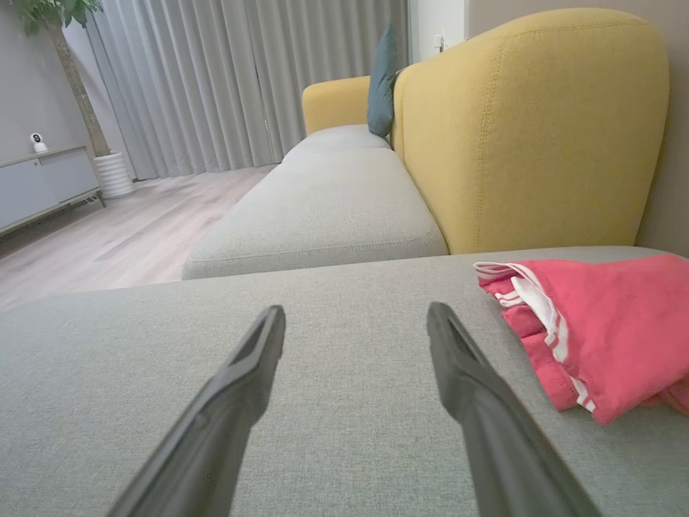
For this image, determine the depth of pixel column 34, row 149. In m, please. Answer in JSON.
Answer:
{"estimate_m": 2.767}
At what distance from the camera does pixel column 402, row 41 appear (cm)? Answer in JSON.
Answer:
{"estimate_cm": 339.3}
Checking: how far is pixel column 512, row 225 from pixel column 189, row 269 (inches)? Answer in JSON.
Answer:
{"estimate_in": 24.6}
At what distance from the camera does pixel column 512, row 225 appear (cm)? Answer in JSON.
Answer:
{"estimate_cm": 60.4}
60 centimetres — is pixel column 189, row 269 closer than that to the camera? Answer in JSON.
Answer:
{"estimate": false}
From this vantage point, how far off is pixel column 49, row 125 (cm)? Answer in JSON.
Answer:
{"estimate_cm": 292.3}
